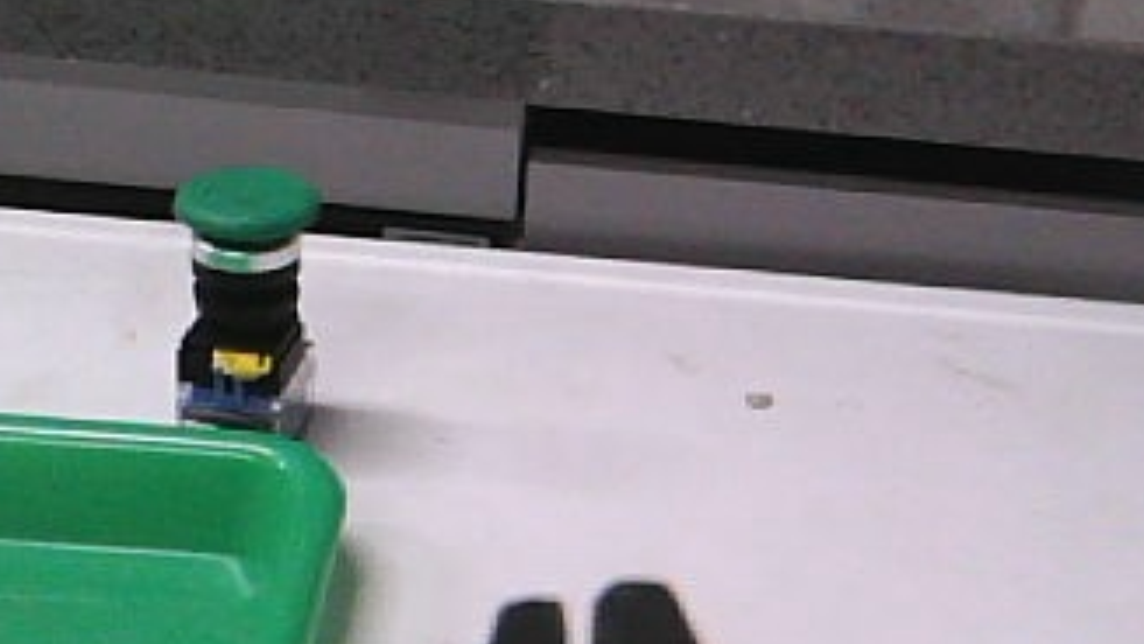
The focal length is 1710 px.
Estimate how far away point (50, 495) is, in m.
0.445
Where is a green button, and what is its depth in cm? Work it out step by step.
Position in the image: (239, 204)
Endpoints: (176, 208), (320, 208)
Span in the image = 320 - 176 = 144 px
True span ≈ 3.8 cm
Depth = focal length * true span / span in the image = 1710 * 3.8 / 144 = 45.1 cm
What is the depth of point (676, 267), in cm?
62.5
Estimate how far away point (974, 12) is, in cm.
60.2
